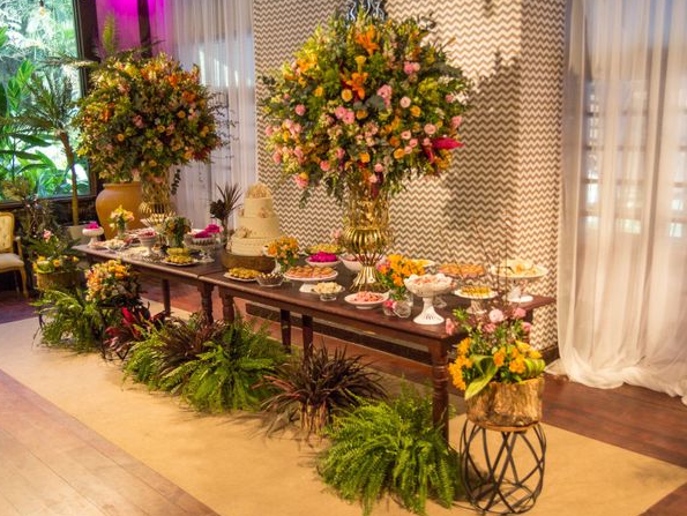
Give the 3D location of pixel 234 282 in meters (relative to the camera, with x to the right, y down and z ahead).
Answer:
(-0.71, 0.16, 4.71)

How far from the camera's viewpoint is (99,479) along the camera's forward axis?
3.76m

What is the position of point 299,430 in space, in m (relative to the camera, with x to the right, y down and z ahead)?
(-0.26, 1.03, 4.31)

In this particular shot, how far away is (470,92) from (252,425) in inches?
108

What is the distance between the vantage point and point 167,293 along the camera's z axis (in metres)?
6.62

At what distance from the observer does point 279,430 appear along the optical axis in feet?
14.2

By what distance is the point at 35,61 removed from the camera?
30.1ft

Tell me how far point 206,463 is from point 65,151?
6542 mm

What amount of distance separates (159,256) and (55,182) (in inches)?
183

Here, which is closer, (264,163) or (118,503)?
(118,503)

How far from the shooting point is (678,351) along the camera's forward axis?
4784 millimetres

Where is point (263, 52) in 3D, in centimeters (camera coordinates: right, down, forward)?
(-76, -195, 688)

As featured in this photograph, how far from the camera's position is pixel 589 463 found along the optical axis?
3.80 meters

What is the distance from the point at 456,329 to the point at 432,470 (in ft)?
2.20

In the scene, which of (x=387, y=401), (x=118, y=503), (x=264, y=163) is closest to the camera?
(x=118, y=503)

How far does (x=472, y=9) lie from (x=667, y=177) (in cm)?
174

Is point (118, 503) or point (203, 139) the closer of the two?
point (118, 503)

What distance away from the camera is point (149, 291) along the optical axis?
27.7 feet

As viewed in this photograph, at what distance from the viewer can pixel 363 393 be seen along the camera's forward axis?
14.1ft

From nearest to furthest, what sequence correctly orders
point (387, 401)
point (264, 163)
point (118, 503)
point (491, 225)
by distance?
point (118, 503) → point (387, 401) → point (491, 225) → point (264, 163)

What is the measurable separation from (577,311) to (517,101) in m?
1.56

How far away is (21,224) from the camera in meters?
8.97

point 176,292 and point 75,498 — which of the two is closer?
point 75,498
